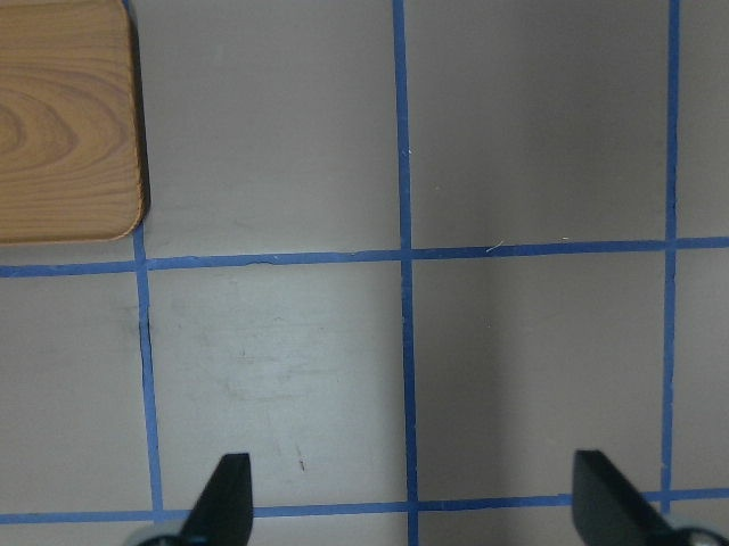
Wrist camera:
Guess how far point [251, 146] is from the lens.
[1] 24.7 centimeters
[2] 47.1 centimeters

[2] 47.1 centimeters

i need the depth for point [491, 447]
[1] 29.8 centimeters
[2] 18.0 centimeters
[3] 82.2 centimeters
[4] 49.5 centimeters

[4] 49.5 centimeters

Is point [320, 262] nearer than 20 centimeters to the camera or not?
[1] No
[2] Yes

[1] No

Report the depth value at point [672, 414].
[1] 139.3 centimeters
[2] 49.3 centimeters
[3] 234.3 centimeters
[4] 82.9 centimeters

[2] 49.3 centimeters

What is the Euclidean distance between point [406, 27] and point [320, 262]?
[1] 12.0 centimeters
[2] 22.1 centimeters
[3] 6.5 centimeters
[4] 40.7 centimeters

[2] 22.1 centimeters

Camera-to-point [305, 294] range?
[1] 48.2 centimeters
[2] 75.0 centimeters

[1] 48.2 centimeters

